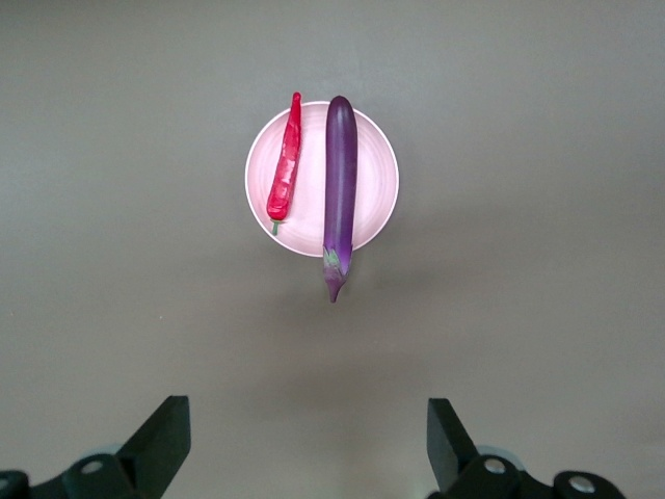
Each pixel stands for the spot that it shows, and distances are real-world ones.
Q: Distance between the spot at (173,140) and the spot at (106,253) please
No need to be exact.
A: ~188 millimetres
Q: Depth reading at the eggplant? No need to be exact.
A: ~473 millimetres
